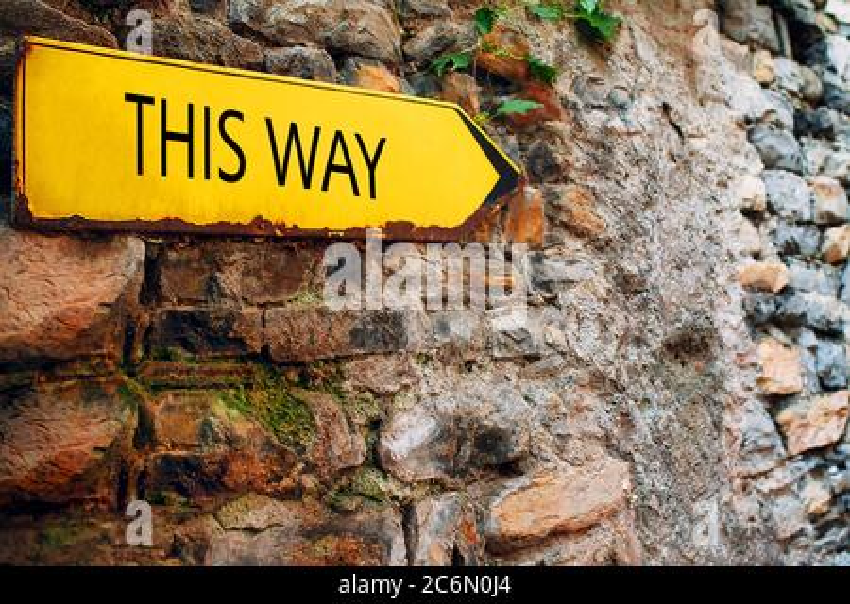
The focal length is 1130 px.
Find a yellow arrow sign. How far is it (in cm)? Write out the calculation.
Location: (240, 151)
Edges: (17, 129), (516, 178)
Span in the image = √((516 - 17)² + (178 - 129)²) = 501 px
Actual span ≈ 53.0 cm
Distance = focal length · actual span / span in the image = 1130 · 53.0 / 501 = 119.5 cm
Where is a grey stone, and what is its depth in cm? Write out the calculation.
Location: (456, 435)
Edges: (378, 453), (529, 418)
Span in the image = √((529 - 378)² + (453 - 418)²) = 155 px
Actual span ≈ 18.0 cm
Distance = focal length · actual span / span in the image = 1130 · 18.0 / 155 = 131.2 cm
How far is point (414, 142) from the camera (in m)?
1.305
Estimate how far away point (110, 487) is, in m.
1.124
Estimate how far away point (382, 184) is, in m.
1.280
